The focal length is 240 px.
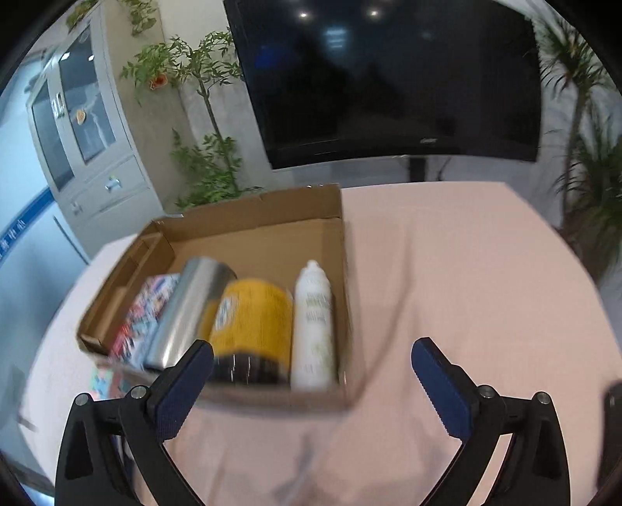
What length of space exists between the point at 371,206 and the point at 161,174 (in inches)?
32.83

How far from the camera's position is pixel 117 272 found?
1.282 ft

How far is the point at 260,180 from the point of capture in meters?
1.132

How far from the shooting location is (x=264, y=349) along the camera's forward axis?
9.02 inches

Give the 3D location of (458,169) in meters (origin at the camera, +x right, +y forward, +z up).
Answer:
(0.693, 0.902, 0.466)

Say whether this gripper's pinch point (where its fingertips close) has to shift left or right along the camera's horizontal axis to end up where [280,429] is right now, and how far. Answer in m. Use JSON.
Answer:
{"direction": "left", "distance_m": 0.035}

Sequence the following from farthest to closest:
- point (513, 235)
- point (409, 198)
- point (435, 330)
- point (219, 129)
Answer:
point (219, 129), point (409, 198), point (513, 235), point (435, 330)

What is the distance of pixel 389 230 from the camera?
0.440 m

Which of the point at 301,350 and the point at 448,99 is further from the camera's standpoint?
the point at 448,99

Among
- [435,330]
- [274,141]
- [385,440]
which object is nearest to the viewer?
[385,440]

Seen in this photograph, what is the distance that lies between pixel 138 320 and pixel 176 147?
89.9 centimetres

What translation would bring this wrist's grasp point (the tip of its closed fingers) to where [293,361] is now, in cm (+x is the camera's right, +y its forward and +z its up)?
(-2.0, 11.4, -6.2)

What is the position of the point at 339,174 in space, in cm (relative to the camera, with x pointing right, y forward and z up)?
(13.7, 108.5, 45.3)

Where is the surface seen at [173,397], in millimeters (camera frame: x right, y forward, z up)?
(-47, 64, -44)

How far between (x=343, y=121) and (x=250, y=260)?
0.582 metres

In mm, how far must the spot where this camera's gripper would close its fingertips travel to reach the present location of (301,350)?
129

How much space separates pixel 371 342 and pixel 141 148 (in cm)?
97.1

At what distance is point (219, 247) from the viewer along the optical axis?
1.617ft

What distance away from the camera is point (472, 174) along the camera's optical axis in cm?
90.7

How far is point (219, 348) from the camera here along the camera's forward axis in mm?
224

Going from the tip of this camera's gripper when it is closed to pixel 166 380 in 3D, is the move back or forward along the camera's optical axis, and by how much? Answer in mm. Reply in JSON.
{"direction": "back", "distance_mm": 62}

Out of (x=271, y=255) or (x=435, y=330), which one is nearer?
(x=435, y=330)

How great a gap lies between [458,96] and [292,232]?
0.748m

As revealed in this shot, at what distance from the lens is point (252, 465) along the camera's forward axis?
18.7 centimetres

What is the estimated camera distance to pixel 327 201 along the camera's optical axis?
1.529 feet

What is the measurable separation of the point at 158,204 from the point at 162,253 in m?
0.487

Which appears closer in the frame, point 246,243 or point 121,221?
point 246,243
